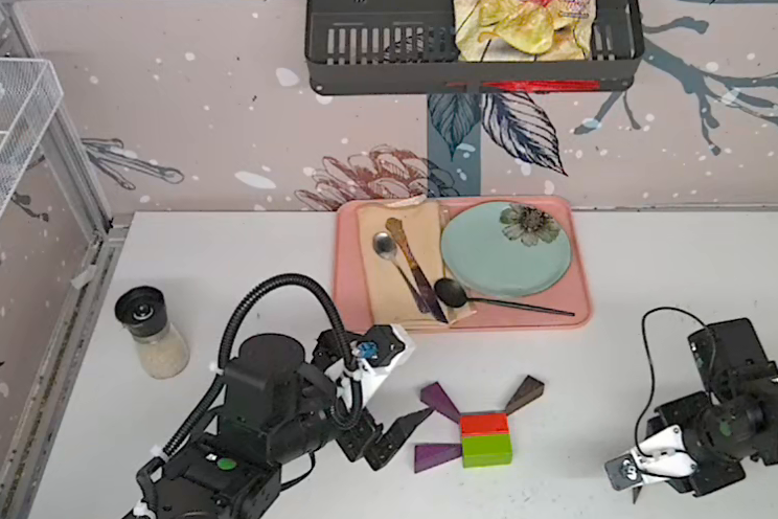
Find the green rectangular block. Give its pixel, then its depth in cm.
(477, 447), 94.8 cm
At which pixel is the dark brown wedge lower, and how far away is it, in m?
(530, 388), 0.993 m
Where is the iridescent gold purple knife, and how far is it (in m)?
(395, 228), 1.206 m
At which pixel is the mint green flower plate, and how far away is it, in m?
(495, 249), 1.174 m
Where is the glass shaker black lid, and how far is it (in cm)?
(143, 311), 97.1 cm
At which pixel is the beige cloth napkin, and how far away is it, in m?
(394, 307), 1.103 m
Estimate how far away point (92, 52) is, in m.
1.046
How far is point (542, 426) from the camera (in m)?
0.969
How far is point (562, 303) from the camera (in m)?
1.116
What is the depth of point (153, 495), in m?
0.563
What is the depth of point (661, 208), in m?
1.278
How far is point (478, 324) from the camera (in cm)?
108.8
